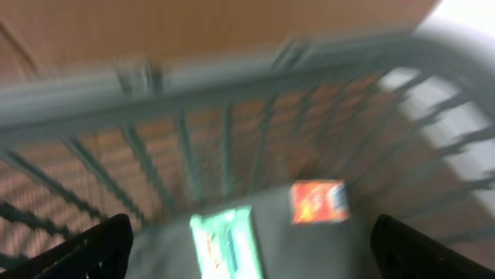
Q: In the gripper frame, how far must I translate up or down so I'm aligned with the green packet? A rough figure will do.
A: down by 0.18 m
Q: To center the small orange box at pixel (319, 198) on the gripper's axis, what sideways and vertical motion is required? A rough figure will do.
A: right by 0.10 m, down by 0.17 m
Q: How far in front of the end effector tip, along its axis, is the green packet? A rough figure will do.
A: 0.17 m
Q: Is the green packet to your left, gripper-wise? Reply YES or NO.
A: YES
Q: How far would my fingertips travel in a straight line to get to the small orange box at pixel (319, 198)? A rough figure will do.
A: 0.29 m
